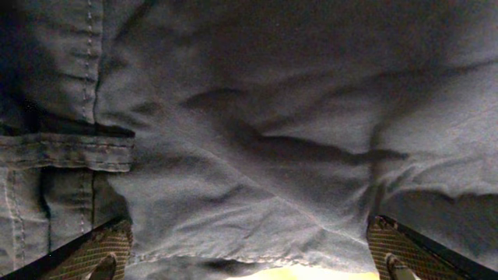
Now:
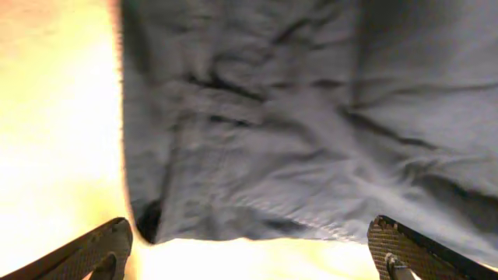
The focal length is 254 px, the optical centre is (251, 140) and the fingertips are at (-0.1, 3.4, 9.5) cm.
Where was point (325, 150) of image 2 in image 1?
[244, 186]
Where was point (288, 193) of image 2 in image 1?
[211, 240]
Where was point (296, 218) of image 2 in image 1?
[239, 258]
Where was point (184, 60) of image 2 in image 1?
out of view
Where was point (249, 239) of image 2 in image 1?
out of view
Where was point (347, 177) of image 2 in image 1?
[288, 210]
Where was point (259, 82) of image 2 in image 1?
[110, 107]
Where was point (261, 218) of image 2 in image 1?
[198, 261]
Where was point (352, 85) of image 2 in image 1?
[256, 92]
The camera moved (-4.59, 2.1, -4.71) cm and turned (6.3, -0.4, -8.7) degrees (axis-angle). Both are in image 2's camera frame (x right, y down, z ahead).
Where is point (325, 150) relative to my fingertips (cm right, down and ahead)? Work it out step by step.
Same point in image 1: (244, 186)
Lens distortion: small
With the camera's turn undone = (244, 186) rotated by (-6.3, 0.4, 8.7) degrees = (236, 214)
Disparity in x = 236 - 325 = -89 px
Pixels from centre = 236 - 251 = -15 px
Depth = (focal length * move right - pixels from centre * move ahead) / disparity = (254 * (-4.59) - (-15) * (-4.71)) / (-89) = (-1165.86 - 70.65) / (-89) = -1236.51 / (-89) = 13.9 cm
Right of the camera = (x - centre x) * depth / focal length = (325 - 251) * 13.9 / 254 = 4.0 cm
Down from the camera = (y - centre y) * depth / focal length = (150 - 140) * 13.9 / 254 = 0.5 cm
From the fingertips = (right, down, depth) - fingertips = (4.0, 0.5, 13.9) - (-0.1, 3.4, 9.5) = (4.1, -2.9, 4.4) cm
Between the fingers? no
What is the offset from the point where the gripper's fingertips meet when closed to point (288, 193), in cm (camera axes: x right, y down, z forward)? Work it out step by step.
Same point in image 1: (211, 240)
Lens distortion: small
With the camera's turn undone = (211, 240) rotated by (-6.3, 0.4, 8.7) degrees = (193, 266)
Disparity in x = 193 - 288 = -95 px
Pixels from centre = 193 - 251 = -58 px
Depth = (focal length * move right - pixels from centre * move ahead) / disparity = (254 * (-4.59) - (-58) * (-4.71)) / (-95) = (-1165.86 - 273.18) / (-95) = -1439.04 / (-95) = 15.1 cm
Right of the camera = (x - centre x) * depth / focal length = (288 - 251) * 15.1 / 254 = 2.2 cm
Down from the camera = (y - centre y) * depth / focal length = (193 - 140) * 15.1 / 254 = 3.2 cm
From the fingertips = (right, down, depth) - fingertips = (2.2, 3.2, 15.1) - (-0.1, 3.4, 9.5) = (2.3, -0.2, 5.6) cm
Between the fingers? no
